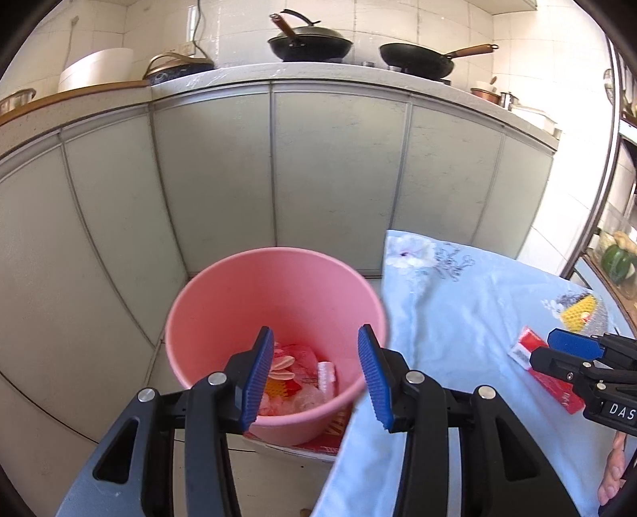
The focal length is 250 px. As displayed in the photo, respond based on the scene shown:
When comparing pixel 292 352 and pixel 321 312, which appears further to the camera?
pixel 292 352

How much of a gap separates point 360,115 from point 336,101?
3.10 inches

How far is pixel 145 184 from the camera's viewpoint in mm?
578

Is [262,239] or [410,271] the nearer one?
[410,271]

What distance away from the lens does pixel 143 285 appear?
583 millimetres

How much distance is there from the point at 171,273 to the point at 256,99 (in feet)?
2.091

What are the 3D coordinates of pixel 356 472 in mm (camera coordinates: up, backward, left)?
(-149, -123, -27)

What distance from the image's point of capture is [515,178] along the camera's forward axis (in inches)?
28.37

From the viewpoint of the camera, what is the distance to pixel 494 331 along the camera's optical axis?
0.231 meters

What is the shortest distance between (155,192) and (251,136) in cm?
35.2

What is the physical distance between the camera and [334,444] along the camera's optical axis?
1.015 feet

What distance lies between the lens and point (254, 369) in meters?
0.083

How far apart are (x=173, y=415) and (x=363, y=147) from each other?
29.25 inches

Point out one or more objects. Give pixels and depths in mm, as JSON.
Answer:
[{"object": "pink bucket", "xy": [223, 303], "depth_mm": 305}]

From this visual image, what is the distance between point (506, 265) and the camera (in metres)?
0.320

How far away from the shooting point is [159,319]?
0.666 m

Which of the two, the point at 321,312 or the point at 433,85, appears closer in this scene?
the point at 321,312

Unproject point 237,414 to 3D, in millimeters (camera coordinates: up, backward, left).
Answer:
(-48, -63, 25)
